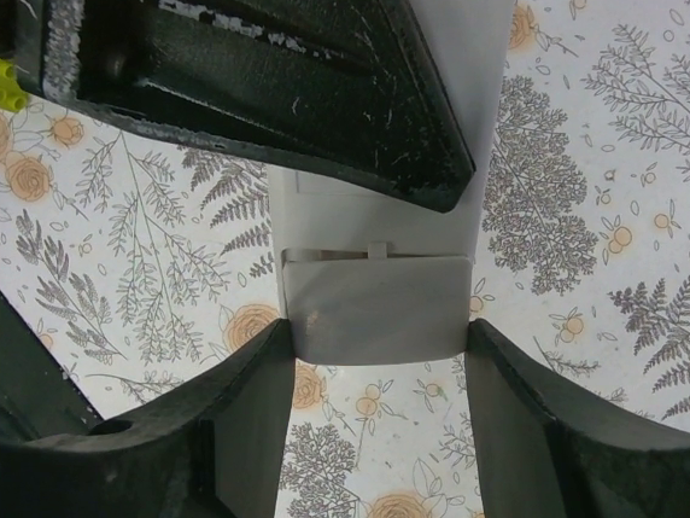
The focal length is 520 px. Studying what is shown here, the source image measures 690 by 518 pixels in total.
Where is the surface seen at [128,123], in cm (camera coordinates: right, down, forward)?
(-3.8, -2.4, 9.6)

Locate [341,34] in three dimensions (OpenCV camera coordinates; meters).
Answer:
(0.000, -0.042, 0.097)

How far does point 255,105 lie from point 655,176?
27.7cm

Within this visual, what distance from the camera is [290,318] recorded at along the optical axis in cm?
13.7

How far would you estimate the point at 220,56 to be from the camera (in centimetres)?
9.9

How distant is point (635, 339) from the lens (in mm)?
300

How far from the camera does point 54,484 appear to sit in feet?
0.16

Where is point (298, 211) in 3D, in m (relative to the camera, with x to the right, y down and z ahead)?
(-0.011, -0.011, 0.125)

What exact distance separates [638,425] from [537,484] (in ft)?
0.06

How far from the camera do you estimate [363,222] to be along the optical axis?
4.92 inches

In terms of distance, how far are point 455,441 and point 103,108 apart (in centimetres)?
28.4

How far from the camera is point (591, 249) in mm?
301

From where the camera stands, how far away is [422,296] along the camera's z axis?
13.3 centimetres

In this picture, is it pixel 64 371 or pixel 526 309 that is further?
pixel 64 371

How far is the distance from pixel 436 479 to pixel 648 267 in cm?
18.2

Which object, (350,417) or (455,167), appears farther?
(350,417)

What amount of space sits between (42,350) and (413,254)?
0.31 metres

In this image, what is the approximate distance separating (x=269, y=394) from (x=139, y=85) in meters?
0.07

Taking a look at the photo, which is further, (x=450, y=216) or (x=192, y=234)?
(x=192, y=234)

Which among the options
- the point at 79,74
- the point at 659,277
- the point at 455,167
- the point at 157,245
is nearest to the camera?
the point at 79,74

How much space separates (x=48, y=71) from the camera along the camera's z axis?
90 mm

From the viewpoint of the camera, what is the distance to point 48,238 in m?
0.34

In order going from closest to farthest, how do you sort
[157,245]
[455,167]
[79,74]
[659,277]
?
[79,74], [455,167], [659,277], [157,245]
